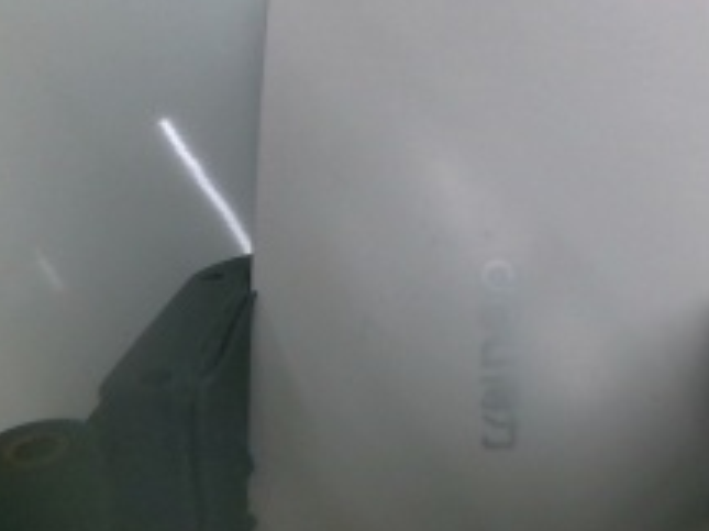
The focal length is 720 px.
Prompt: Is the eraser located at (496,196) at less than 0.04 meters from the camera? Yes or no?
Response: No.

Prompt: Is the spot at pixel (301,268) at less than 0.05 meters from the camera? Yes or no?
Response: No.

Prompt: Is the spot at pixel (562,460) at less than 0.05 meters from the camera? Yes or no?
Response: No.

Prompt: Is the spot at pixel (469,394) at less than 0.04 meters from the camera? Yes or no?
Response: No.

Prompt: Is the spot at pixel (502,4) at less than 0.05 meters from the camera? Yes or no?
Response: No.

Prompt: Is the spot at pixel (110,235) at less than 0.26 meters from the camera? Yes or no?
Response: Yes.

